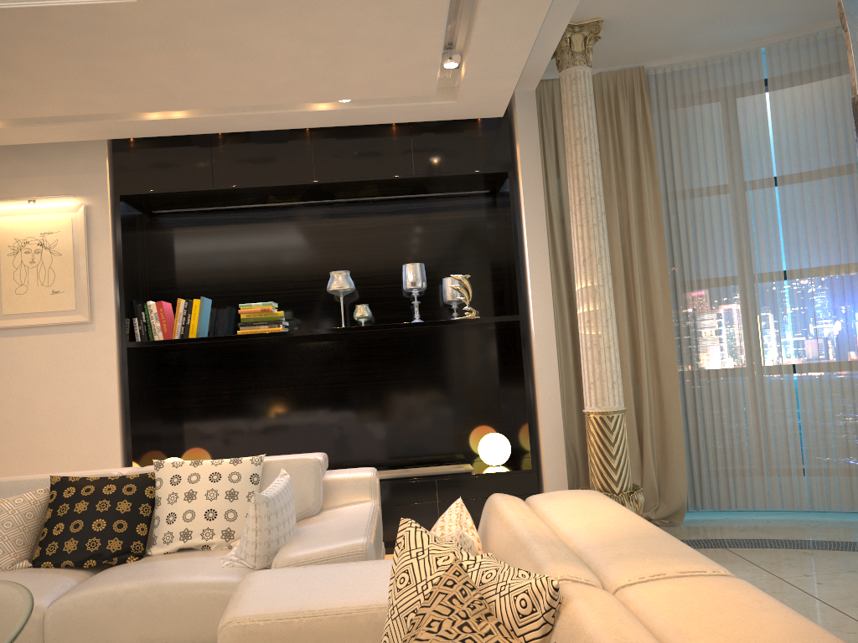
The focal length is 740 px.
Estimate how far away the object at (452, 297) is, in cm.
500.6
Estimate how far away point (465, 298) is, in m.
4.70
